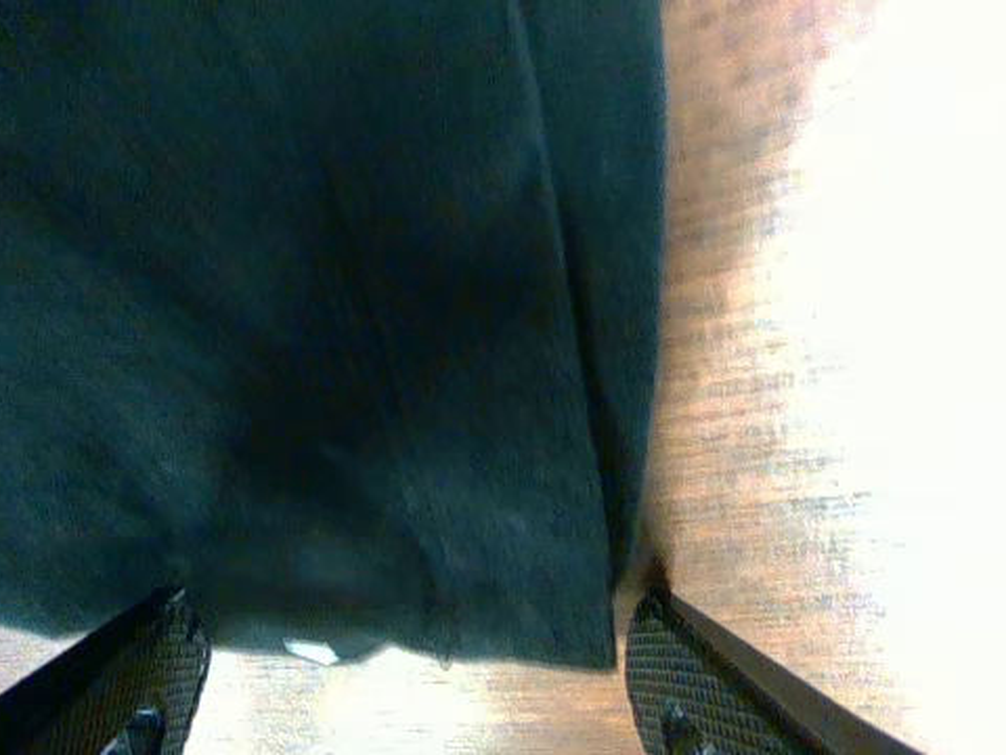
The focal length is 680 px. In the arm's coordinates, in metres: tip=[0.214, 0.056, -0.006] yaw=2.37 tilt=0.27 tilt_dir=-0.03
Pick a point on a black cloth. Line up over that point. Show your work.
Black cloth: pixel (206, 259)
Spot straight below the gripper: (412, 620)
Offset right in the image ≈ -0.023 m
Offset up in the image ≈ 0.052 m
Image right, in the arm's axes = (cos(yaw), sin(yaw)) = (cos(2.37), sin(2.37)) = (-0.717, 0.697)
Image up, in the arm's axes = (-sin(yaw), cos(yaw)) = (-0.697, -0.717)
Move = offset right · image right + offset up · image up = -0.023 · (-0.717, 0.697) + 0.052 · (-0.697, -0.717) = (-0.020, -0.053) m
New position = tip + move = (0.214, 0.056) + (-0.020, -0.053) = (0.194, 0.003) m
Distance to move = √((-0.020)² + (-0.053)²) = 0.057 m
Lined up already (within 0.02 m)? 0.057 ≥ 0.02, so no
